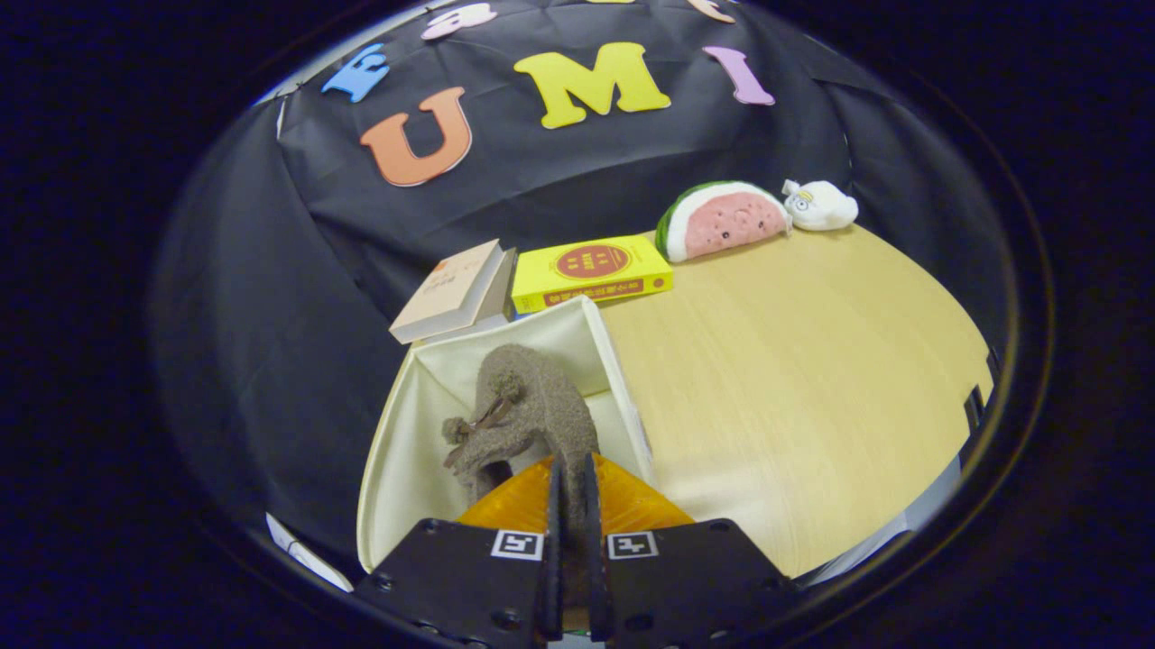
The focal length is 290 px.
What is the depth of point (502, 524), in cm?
7.9
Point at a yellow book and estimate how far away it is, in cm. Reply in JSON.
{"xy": [603, 269], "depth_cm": 48.0}
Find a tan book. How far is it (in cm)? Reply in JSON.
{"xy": [443, 305], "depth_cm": 42.1}
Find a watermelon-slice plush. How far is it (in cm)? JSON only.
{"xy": [727, 214], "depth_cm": 45.3}
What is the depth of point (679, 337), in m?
0.387
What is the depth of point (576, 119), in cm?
55.3
